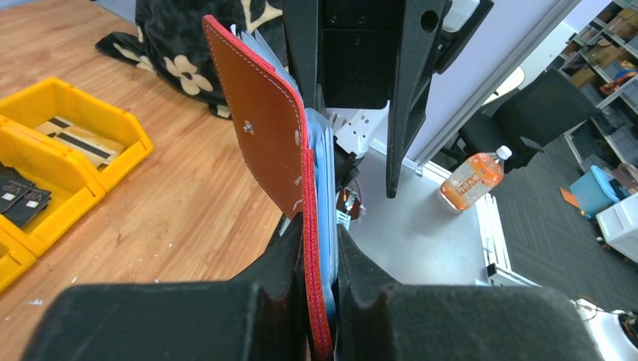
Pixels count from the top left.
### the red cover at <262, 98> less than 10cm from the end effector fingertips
Yes

